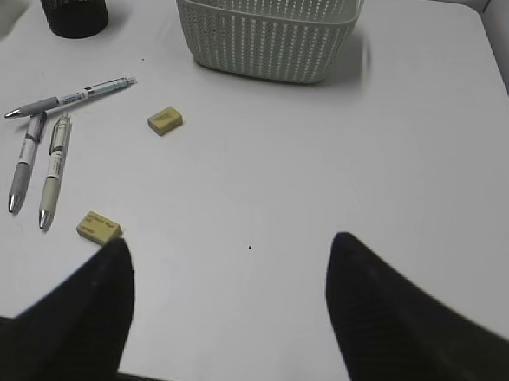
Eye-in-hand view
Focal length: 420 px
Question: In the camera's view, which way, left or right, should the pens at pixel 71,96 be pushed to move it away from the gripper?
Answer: left

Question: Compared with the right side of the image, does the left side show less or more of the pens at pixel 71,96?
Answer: more

